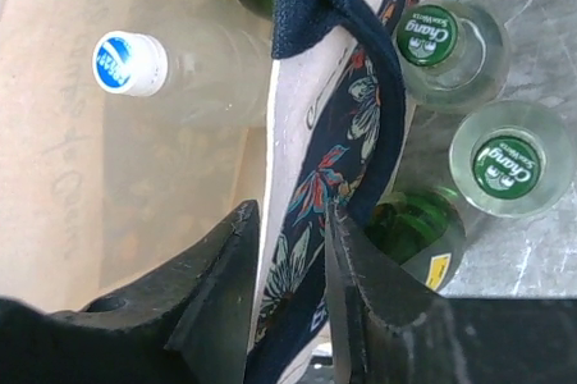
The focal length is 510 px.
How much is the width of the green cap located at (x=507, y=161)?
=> roughly 0.026m
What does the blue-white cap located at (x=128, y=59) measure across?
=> roughly 0.036m
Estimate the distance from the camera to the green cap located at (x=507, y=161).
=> roughly 0.209m
